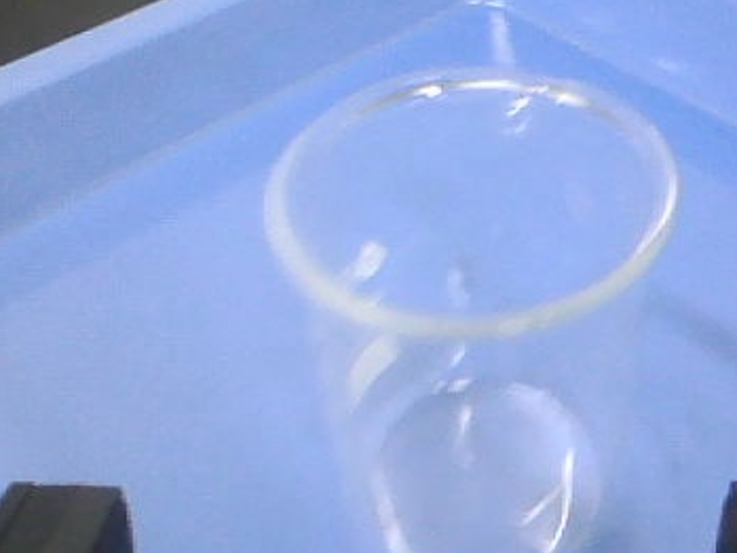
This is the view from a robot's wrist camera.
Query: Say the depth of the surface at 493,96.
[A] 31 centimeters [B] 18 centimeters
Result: [B] 18 centimeters
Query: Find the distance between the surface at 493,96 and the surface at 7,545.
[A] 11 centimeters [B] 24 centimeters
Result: [A] 11 centimeters
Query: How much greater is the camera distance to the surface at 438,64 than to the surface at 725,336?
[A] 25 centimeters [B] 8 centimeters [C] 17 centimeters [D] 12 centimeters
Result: [B] 8 centimeters
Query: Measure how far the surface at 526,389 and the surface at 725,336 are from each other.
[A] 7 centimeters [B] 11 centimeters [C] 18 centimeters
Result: [A] 7 centimeters
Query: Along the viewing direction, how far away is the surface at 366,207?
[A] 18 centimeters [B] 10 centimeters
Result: [A] 18 centimeters
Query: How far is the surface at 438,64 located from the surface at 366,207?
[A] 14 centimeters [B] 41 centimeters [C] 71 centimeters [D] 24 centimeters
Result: [A] 14 centimeters
